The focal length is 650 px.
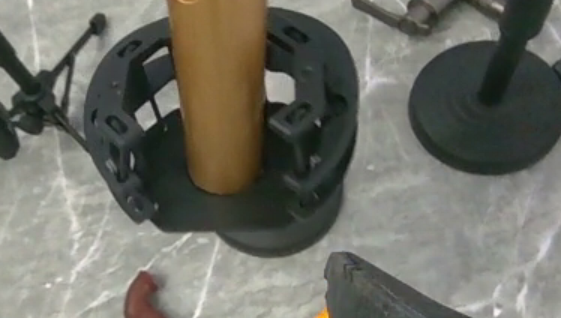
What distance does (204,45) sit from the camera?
0.706 feet

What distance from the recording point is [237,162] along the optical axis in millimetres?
255

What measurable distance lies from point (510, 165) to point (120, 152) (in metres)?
0.35

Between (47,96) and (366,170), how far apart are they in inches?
10.17

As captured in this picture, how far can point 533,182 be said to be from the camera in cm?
51.5

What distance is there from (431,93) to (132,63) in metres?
0.33

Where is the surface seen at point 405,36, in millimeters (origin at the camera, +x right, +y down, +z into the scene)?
(100, -101, 572)

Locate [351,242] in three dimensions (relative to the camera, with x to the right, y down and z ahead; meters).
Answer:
(0.051, 0.063, 0.504)

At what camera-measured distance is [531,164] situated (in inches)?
20.39

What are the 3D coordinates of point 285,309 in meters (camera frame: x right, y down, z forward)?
(0.002, 0.111, 0.487)

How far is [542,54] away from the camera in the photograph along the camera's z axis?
0.56 meters

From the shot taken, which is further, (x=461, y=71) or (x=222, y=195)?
(x=461, y=71)

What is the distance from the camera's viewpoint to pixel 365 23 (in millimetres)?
580

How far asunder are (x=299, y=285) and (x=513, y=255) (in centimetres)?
15.1

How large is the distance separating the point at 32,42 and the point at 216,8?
457mm

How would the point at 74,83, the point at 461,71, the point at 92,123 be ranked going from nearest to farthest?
the point at 92,123
the point at 461,71
the point at 74,83

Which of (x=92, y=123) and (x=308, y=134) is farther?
(x=92, y=123)

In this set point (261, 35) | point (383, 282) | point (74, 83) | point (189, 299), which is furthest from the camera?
point (74, 83)

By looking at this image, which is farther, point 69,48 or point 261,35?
point 69,48

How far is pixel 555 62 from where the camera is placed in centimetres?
55.3

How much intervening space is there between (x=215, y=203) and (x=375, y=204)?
0.887ft

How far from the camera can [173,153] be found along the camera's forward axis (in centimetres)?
27.5

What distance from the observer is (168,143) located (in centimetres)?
27.7
